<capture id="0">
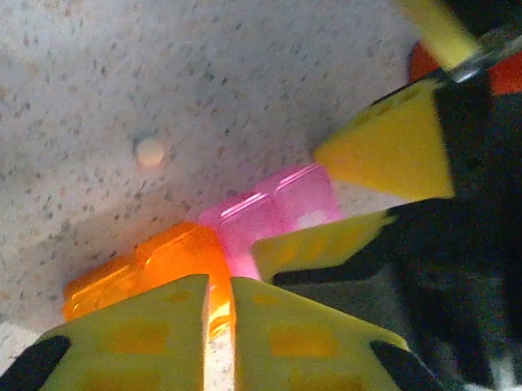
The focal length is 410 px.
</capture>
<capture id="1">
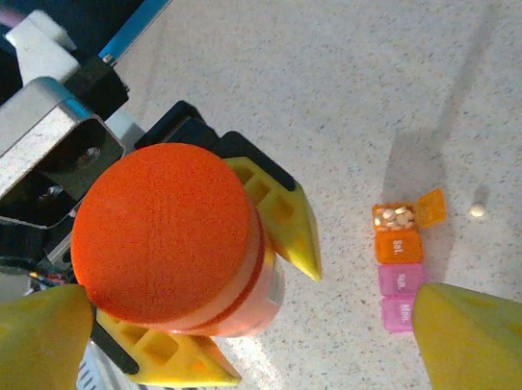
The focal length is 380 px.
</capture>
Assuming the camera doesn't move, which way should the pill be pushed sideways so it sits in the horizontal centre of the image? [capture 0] right
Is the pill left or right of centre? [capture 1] right
